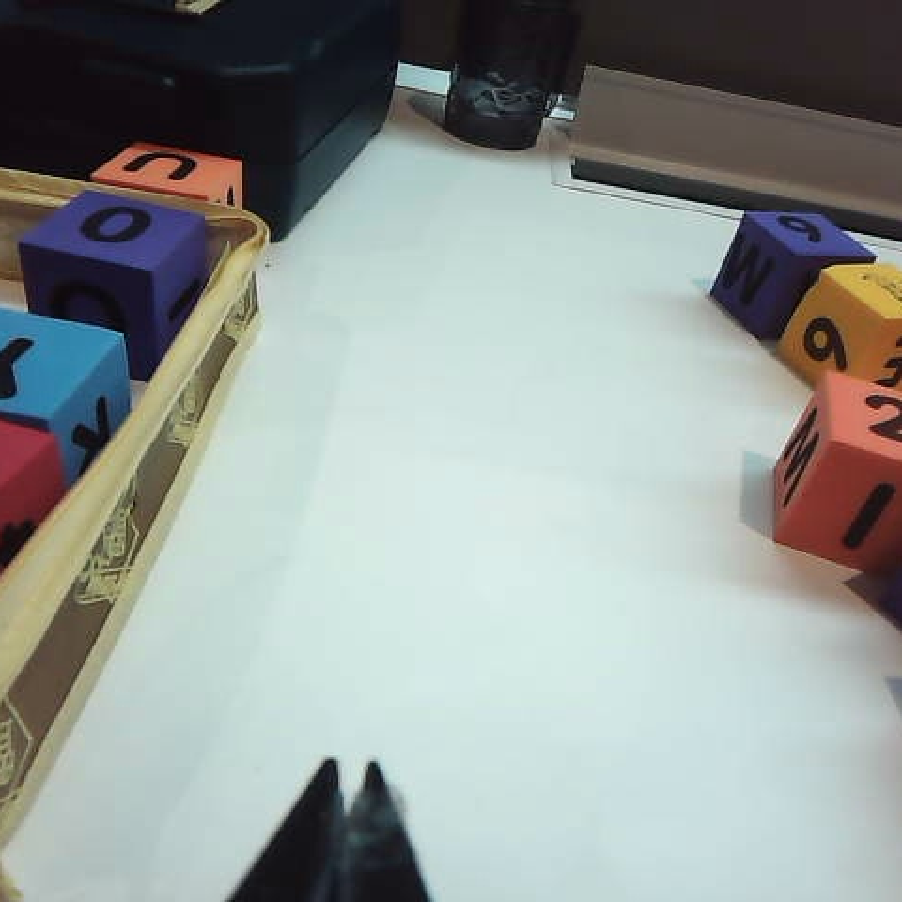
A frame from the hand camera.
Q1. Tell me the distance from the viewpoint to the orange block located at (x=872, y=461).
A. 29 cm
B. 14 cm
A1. A

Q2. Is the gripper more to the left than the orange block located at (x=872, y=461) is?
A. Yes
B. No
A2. A

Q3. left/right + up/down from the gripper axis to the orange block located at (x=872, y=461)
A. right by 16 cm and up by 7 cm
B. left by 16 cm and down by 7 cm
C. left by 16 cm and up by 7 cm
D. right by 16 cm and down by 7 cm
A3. D

